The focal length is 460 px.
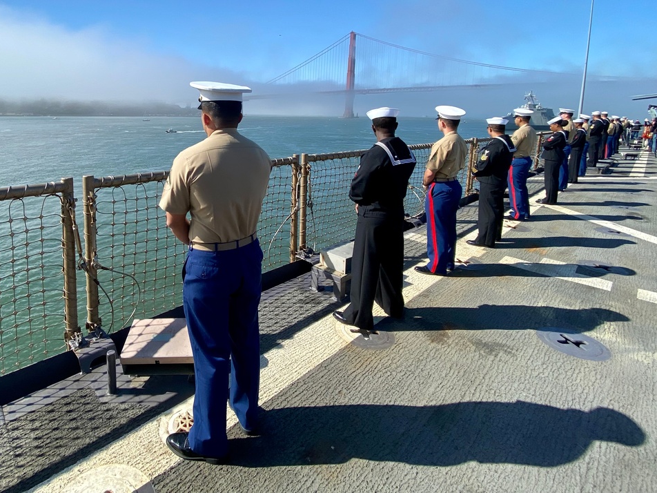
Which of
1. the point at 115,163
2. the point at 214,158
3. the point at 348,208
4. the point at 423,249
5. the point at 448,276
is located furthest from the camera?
the point at 115,163

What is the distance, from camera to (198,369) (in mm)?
2130

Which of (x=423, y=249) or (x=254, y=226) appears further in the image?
(x=423, y=249)

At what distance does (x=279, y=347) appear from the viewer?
3.27 m

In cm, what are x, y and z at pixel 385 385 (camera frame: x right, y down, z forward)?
(35, 85, 285)

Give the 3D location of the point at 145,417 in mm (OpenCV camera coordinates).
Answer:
(-993, 926, 2519)

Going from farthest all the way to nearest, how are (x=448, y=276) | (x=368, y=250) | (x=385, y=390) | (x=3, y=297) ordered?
(x=3, y=297), (x=448, y=276), (x=368, y=250), (x=385, y=390)

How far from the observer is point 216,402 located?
2.12m

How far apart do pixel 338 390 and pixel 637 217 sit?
24.7ft

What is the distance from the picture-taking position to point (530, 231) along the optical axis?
22.2 feet

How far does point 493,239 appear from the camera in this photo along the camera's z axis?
5.84 meters

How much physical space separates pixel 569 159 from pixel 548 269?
8.09m

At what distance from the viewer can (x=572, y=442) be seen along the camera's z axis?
2402 millimetres

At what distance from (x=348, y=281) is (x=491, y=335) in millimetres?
1250

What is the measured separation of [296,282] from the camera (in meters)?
4.52

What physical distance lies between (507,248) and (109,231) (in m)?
10.3

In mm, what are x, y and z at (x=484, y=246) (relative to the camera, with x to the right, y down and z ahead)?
(1991, 5, 5915)

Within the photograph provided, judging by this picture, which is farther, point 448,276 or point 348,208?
point 348,208

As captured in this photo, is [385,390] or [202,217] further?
[385,390]

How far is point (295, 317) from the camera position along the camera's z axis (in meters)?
3.76

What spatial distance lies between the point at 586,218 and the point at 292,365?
263 inches

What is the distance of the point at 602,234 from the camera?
6.76 meters

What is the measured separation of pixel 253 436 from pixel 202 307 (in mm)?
823
